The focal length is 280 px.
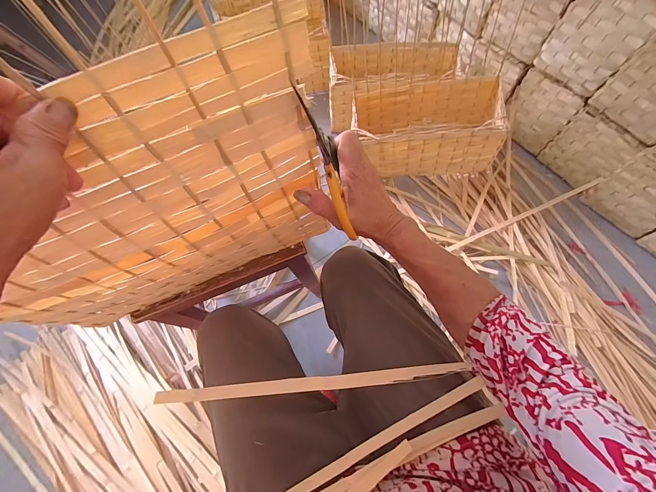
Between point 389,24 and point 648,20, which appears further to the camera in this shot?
point 389,24

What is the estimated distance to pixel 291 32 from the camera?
8.16 inches

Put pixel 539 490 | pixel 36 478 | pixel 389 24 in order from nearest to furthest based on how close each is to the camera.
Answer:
pixel 539 490, pixel 36 478, pixel 389 24

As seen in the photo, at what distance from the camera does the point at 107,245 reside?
281mm

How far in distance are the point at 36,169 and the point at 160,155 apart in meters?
0.091

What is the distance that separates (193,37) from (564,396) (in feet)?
1.288

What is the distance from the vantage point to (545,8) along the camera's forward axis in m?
0.747

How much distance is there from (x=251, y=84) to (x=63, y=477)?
105.2 cm

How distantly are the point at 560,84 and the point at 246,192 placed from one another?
99.8 centimetres

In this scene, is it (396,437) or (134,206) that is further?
(396,437)

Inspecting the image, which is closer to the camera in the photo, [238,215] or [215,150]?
[215,150]

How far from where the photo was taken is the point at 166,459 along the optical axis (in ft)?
2.277

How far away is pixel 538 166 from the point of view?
94.9 centimetres

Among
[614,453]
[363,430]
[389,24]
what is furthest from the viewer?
[389,24]

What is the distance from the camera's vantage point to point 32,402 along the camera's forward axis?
2.569 feet

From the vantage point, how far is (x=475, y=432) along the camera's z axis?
31.8cm

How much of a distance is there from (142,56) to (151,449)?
2.869ft

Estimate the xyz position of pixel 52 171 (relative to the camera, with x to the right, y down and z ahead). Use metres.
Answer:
(-0.158, -0.043, 0.162)

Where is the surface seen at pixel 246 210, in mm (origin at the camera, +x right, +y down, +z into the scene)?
(-95, -42, 327)

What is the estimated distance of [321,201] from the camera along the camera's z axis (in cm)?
30.5

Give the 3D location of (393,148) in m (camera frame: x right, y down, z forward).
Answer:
(0.194, -0.286, 0.828)

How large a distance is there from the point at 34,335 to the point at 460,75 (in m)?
1.546

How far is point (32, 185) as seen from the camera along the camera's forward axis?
0.152 meters
